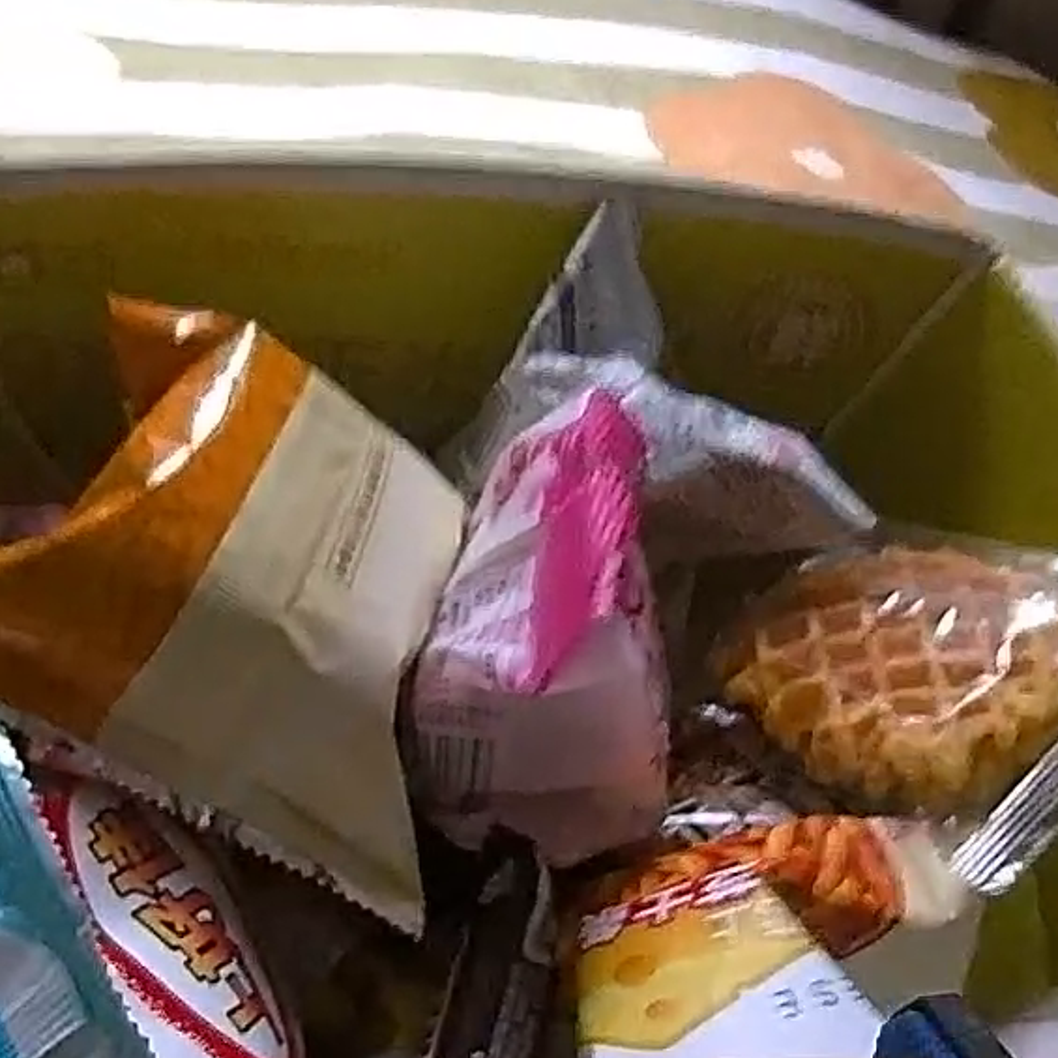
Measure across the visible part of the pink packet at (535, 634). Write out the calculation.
Physical span ≈ 8.2 cm
Edge pixels: (535, 422), (535, 849)
Apparent span = 849 − 422 = 427 px
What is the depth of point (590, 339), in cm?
27.0
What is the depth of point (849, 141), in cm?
89.6
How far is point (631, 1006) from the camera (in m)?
0.168
